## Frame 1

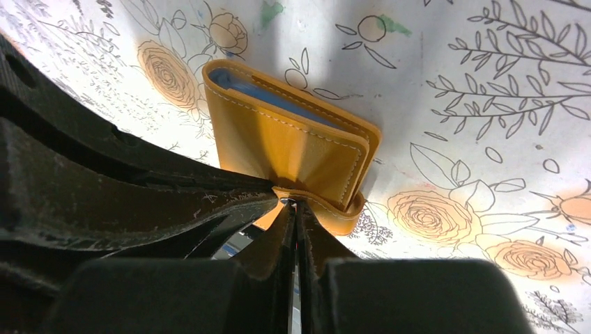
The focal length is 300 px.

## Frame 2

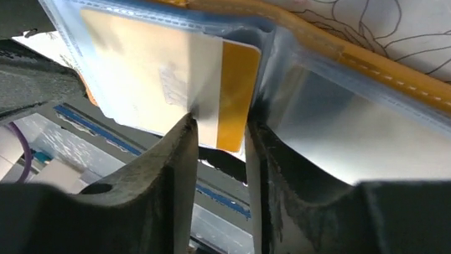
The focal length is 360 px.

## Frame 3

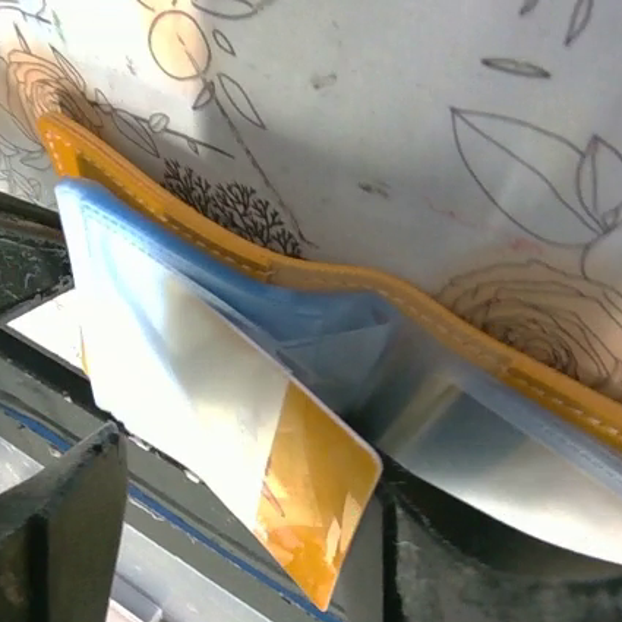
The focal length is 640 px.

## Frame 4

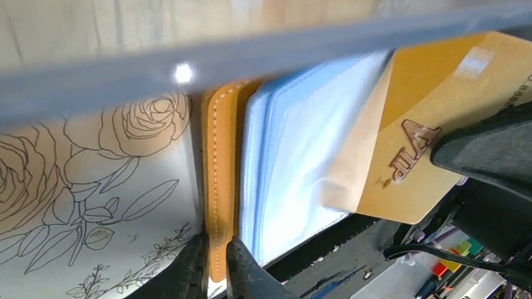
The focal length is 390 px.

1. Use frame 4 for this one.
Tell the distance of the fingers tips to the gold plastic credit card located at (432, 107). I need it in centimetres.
9.3 centimetres.
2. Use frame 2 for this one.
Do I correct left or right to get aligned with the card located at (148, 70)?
Left.
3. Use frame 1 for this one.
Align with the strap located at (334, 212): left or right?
Right.
